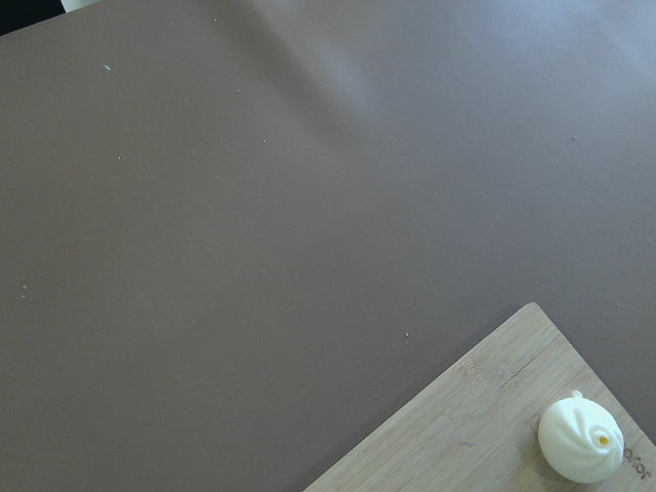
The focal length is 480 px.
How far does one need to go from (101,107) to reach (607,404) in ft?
1.609

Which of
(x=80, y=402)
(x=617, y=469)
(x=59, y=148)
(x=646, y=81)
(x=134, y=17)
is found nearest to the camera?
(x=80, y=402)

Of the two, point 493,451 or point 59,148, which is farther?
point 59,148

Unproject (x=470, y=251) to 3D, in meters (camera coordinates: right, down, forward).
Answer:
(0.127, 0.003, 0.424)

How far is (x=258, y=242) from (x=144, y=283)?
0.312 feet

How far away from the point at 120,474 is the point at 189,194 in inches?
8.52

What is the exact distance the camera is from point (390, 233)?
41.9cm

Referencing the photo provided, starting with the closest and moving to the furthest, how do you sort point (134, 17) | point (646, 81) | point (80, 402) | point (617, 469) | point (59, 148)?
point (80, 402) < point (617, 469) < point (59, 148) < point (134, 17) < point (646, 81)

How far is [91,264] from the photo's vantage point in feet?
1.218

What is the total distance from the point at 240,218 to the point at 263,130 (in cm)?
8.9

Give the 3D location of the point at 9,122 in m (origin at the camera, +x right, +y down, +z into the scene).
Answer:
(-0.269, -0.107, 0.401)

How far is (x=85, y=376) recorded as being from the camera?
0.344 m

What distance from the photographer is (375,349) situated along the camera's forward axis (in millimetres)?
382

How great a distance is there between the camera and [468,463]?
13.70 inches

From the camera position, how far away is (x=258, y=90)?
44.7cm

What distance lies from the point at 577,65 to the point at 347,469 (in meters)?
0.477

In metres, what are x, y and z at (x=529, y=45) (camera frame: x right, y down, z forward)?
(0.219, -0.222, 0.519)

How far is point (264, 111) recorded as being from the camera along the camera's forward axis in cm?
44.1

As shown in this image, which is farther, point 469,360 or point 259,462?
point 469,360

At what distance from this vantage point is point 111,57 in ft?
1.430

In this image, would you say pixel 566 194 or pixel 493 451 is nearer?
pixel 493 451

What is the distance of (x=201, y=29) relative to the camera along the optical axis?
461 mm

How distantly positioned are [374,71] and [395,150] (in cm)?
9.0
